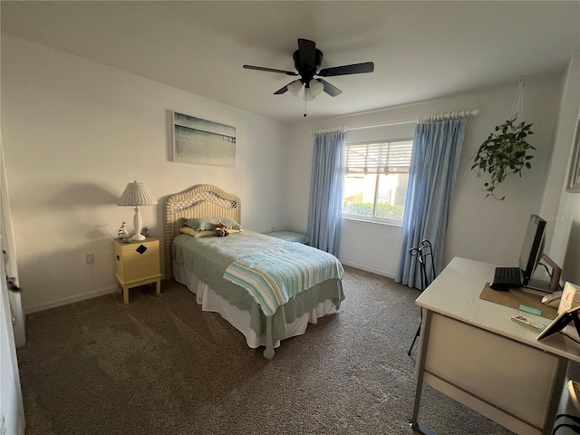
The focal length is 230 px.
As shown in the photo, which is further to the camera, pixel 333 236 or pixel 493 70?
pixel 333 236

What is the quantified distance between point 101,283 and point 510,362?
3647 mm

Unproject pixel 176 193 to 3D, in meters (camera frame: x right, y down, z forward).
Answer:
(-1.60, -0.34, 3.19)

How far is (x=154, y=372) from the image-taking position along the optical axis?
1.66 meters

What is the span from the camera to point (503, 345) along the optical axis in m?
1.09

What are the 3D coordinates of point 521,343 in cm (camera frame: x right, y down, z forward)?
(106, 58, 104)

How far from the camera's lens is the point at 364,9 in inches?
61.1

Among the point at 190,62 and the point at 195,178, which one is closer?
the point at 190,62

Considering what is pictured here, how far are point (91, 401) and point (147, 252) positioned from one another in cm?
146

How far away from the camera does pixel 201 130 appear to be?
131 inches

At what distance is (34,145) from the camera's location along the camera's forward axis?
2.19 metres

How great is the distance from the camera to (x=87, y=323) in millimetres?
2152

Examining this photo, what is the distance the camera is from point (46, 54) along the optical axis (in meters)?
2.17

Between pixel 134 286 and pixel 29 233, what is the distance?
3.54 feet

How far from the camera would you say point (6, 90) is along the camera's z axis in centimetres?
203

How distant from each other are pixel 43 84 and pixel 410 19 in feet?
10.8

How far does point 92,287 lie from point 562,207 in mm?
4788

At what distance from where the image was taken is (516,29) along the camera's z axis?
166 centimetres

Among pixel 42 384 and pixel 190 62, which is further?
pixel 190 62

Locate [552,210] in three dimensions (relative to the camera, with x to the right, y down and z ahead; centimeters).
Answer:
(242, -6, 210)

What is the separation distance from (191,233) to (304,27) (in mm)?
2533

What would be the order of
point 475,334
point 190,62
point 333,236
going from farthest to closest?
1. point 333,236
2. point 190,62
3. point 475,334

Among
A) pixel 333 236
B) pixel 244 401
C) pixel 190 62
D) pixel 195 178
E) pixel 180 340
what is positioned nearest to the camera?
pixel 244 401
